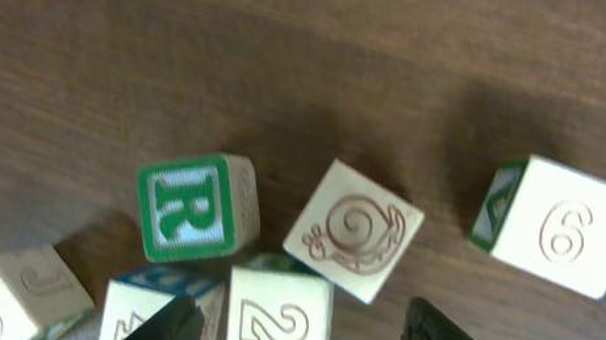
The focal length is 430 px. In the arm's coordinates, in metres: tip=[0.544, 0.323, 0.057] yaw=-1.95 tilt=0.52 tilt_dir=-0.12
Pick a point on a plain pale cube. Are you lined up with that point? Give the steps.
Plain pale cube: at (280, 299)
Where the gripper would land: (313, 289)
Error right in the image: about -0.009 m
Error up in the image: about -0.004 m
Image right, in the arm's axes = (cos(yaw), sin(yaw)) = (cos(-1.95), sin(-1.95)) = (-0.370, -0.929)
Image up, in the arm's axes = (-sin(yaw), cos(yaw)) = (0.929, -0.370)
Move = error right * image right + error up * image up = -0.009 * (-0.370, -0.929) + (-0.004) * (0.929, -0.370) = (0.000, 0.010) m
Target = tip + move = (0.544, 0.323) + (0.000, 0.010) = (0.544, 0.333) m
Length of the move = sqrt(0.000^2 + 0.010^2) = 0.010 m
Lined up (within 0.02 m)? 0.010 < 0.02, so yes
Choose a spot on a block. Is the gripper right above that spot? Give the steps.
Block: at (558, 215)
Where the gripper would land: (313, 289)
Error right in the image: about 0.067 m
Error up in the image: about 0.021 m
Image right, in the arm's axes = (cos(yaw), sin(yaw)) = (cos(-1.95), sin(-1.95)) = (-0.370, -0.929)
Image up, in the arm's axes = (-sin(yaw), cos(yaw)) = (0.929, -0.370)
Move = error right * image right + error up * image up = 0.067 * (-0.370, -0.929) + 0.021 * (0.929, -0.370) = (-0.005, -0.070) m
Target = tip + move = (0.544, 0.323) + (-0.005, -0.070) = (0.539, 0.253) m
Length of the move = sqrt((-0.005)^2 + (-0.070)^2) = 0.070 m
Lined up (within 0.02 m)? 0.070 >= 0.02, so no
